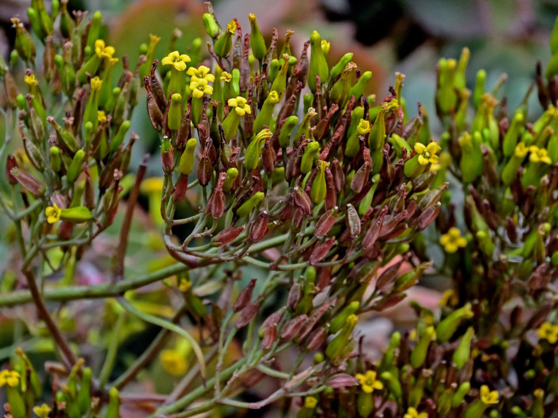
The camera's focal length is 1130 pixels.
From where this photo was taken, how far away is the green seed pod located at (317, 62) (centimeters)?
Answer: 28.1
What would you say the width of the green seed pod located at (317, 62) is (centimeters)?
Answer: 0.4
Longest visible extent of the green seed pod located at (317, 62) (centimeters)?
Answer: 1.5
